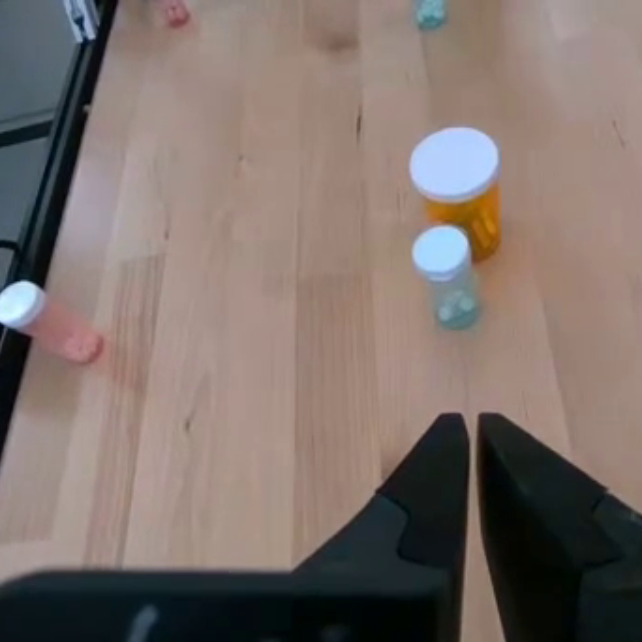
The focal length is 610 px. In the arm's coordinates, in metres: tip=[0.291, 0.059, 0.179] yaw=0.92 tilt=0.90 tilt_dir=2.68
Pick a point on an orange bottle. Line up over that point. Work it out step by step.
Orange bottle: at (458, 186)
Spot straight below the gripper: (530, 580)
Gap right in the picture ≈ -0.015 m
Gap up in the picture ≈ 0.171 m
Picture right, in the arm's axes = (cos(yaw), sin(yaw)) = (cos(0.92), sin(0.92)) = (0.606, 0.796)
Picture up, in the arm's axes = (-sin(yaw), cos(yaw)) = (-0.796, 0.606)
Move = gap right · picture right + gap up · picture up = -0.015 · (0.606, 0.796) + 0.171 · (-0.796, 0.606) = (-0.145, 0.092) m
Target = tip + move = (0.291, 0.059) + (-0.145, 0.092) = (0.146, 0.151) m
Distance to move = √((-0.145)² + 0.092²) = 0.172 m
Lined up already (within 0.02 m)? 0.172 ≥ 0.02, so no
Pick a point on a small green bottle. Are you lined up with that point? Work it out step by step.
Small green bottle: at (447, 275)
Spot straight below the gripper: (530, 580)
Gap right in the picture ≈ -0.024 m
Gap up in the picture ≈ 0.127 m
Picture right, in the arm's axes = (cos(yaw), sin(yaw)) = (cos(0.92), sin(0.92)) = (0.606, 0.796)
Picture up, in the arm's axes = (-sin(yaw), cos(yaw)) = (-0.796, 0.606)
Move = gap right · picture right + gap up · picture up = -0.024 · (0.606, 0.796) + 0.127 · (-0.796, 0.606) = (-0.116, 0.058) m
Target = tip + move = (0.291, 0.059) + (-0.116, 0.058) = (0.175, 0.117) m
Distance to move = √((-0.116)² + 0.058²) = 0.130 m
Lined up (within 0.02 m)? 0.130 ≥ 0.02, so no
